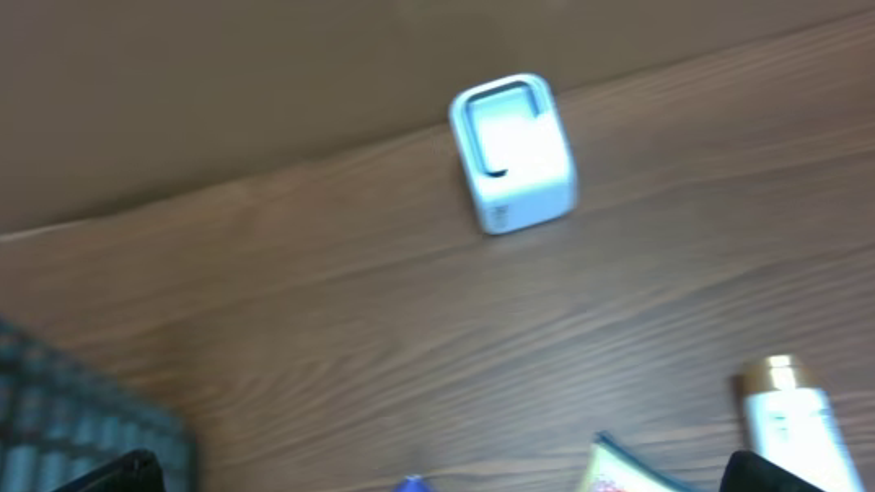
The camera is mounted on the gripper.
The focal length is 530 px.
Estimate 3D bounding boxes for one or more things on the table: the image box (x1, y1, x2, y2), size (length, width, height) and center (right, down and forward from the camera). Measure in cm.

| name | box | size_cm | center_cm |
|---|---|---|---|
| white plastic container | [450, 73, 577, 235] | [11.4, 9.5, 9.0] | [7.3, -8.1, 52.3] |

